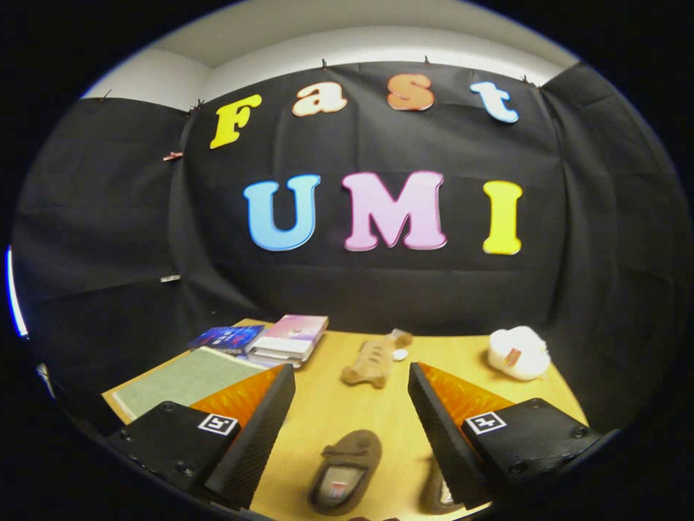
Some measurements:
1. Where in the image can you see the yellow wooden table?
x=336, y=412
2. Given 10 inches, is the white plush toy nearer the camera than that? Return a boolean.
false
